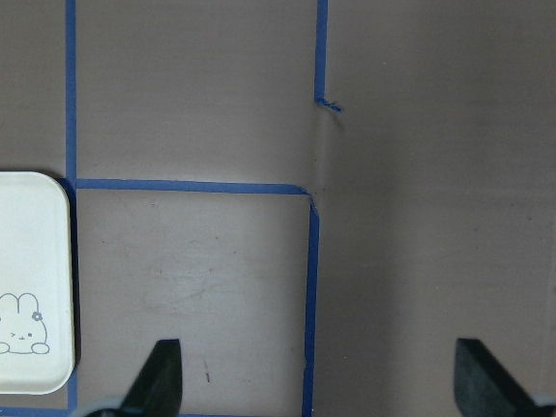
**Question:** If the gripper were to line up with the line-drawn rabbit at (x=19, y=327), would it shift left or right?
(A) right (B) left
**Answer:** B

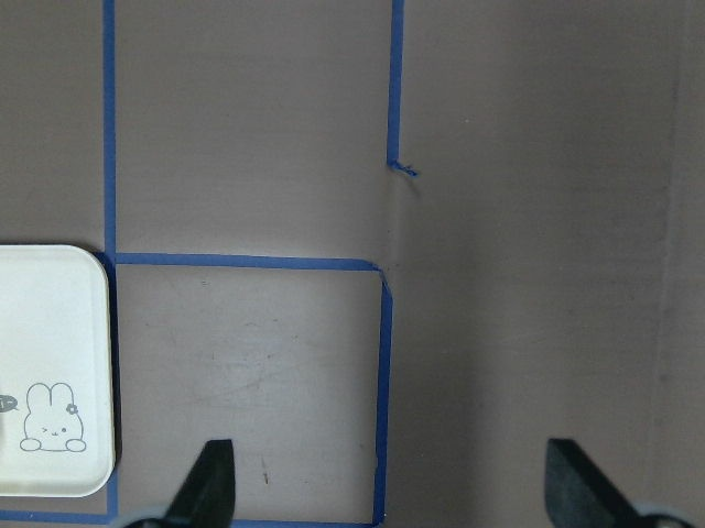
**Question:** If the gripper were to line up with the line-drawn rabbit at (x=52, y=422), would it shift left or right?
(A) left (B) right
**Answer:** A

